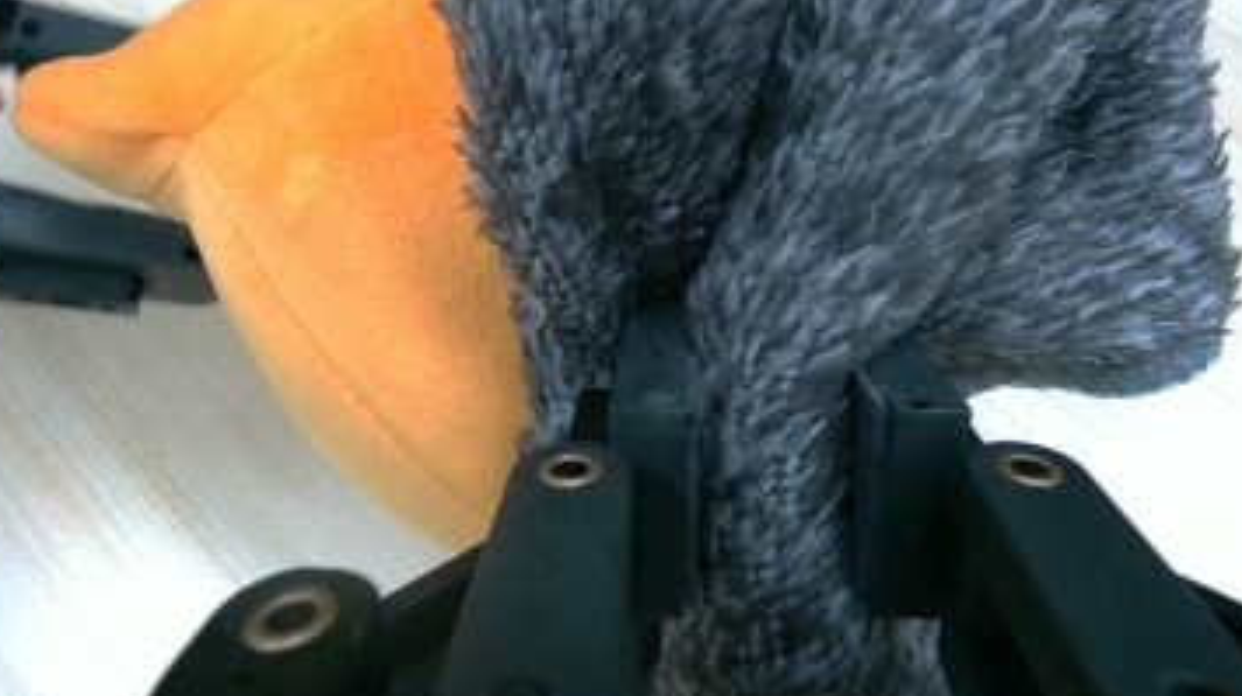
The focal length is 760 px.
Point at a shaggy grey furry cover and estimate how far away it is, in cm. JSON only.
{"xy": [834, 117], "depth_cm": 7.7}
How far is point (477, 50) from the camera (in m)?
0.076
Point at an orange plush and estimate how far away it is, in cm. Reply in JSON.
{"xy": [358, 302], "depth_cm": 9.7}
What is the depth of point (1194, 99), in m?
0.091
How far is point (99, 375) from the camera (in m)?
0.190
